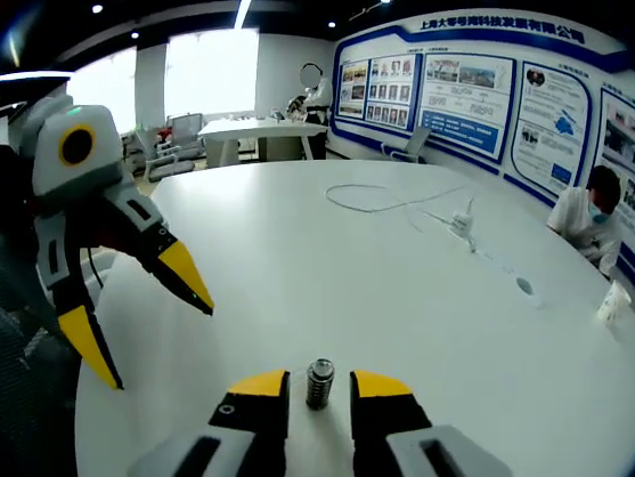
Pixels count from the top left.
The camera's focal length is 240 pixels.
**What depth does the camera see pixel 425,219 at?
1: 44.2 cm 2: 145.0 cm 3: 80.0 cm 4: 262.6 cm**
1: 44.2 cm

**Kindly provide the distance between the pin at 319,383 and pixel 234,252.
1: 22.6 cm 2: 36.3 cm**
1: 22.6 cm

**Guess how far the pin at 319,383 is from the lens.
1: 11.8 cm 2: 17.5 cm**
1: 11.8 cm

**Depth estimate for pixel 172,364, please.
1: 23.7 cm 2: 35.5 cm 3: 15.8 cm 4: 53.3 cm**
3: 15.8 cm

**Estimate the distance between the camera and pixel 416,75.
1: 1045.2 cm 2: 104.6 cm 3: 225.3 cm 4: 485.2 cm**
3: 225.3 cm

**Which is closer: pixel 440,146, pixel 367,234?
1: pixel 367,234 2: pixel 440,146**
1: pixel 367,234

**Figure out whether pixel 234,252 or pixel 415,225 is nearer the camera.
1: pixel 415,225 2: pixel 234,252**
2: pixel 234,252

